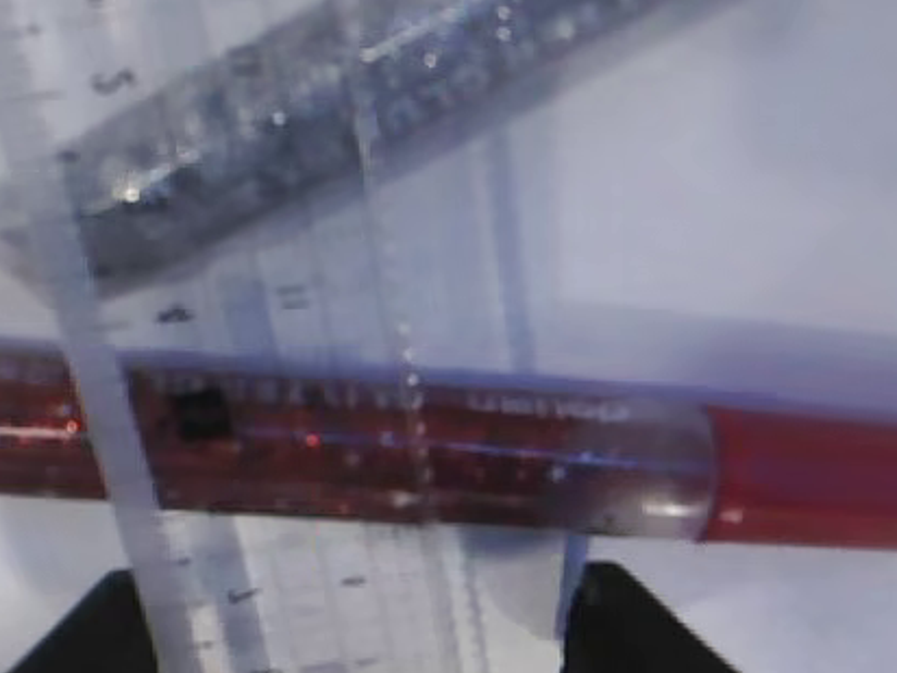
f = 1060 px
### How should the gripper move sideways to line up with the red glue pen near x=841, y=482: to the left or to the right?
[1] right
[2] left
[1]

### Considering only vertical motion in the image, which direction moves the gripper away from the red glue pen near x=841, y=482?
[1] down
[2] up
[1]

